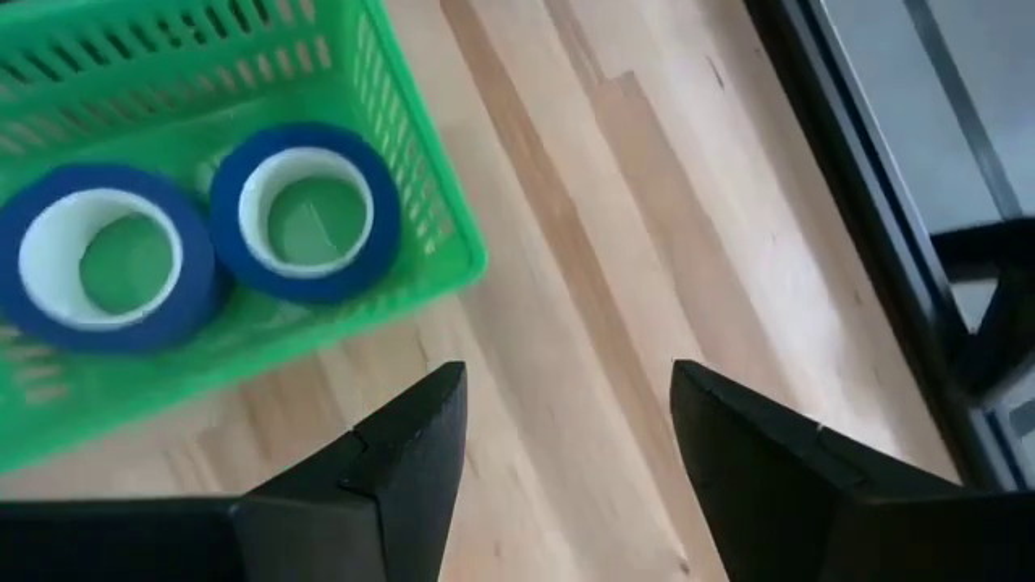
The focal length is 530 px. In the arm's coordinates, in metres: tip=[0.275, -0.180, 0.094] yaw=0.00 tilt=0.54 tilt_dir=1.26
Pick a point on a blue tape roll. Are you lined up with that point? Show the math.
Blue tape roll: pixel (84, 194)
Spot straight below the gripper: (505, 376)
Offset right in the picture ≈ -0.138 m
Offset up in the picture ≈ 0.055 m
Picture right, in the arm's axes = (cos(yaw), sin(yaw)) = (cos(0.00), sin(0.00)) = (1.000, 0.000)
Picture up, in the arm's axes = (-sin(yaw), cos(yaw)) = (0.000, 1.000)
Move = offset right * picture right + offset up * picture up = -0.138 * (1.000, 0.000) + 0.055 * (0.000, 1.000) = (-0.138, 0.055) m
Target = tip + move = (0.275, -0.180) + (-0.138, 0.055) = (0.137, -0.125) m
Length of the move = sqrt((-0.138)^2 + 0.055^2) = 0.149 m
Lined up (within 0.02 m)? 0.149 >= 0.02, so no
